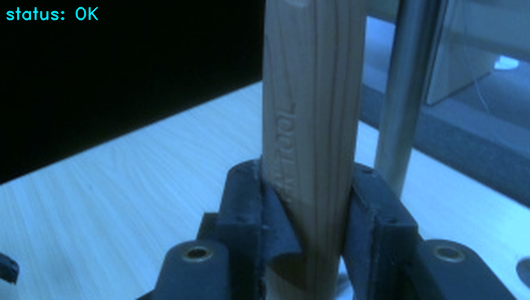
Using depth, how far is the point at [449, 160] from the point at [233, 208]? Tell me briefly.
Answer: Just about 187.6 centimeters.
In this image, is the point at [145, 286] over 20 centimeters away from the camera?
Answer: yes
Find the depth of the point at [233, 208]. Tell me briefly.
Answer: I'd say 7.9 centimeters.
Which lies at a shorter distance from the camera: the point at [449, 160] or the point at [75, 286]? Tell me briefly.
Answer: The point at [75, 286] sits closer.
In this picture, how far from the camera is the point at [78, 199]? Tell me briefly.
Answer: 50.4 centimeters.
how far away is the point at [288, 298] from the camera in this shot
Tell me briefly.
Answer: It's roughly 9.4 centimeters from the lens.
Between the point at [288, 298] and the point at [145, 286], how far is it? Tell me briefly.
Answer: Roughly 34.4 centimeters.
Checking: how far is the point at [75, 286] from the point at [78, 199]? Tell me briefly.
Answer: Around 13.8 centimeters.
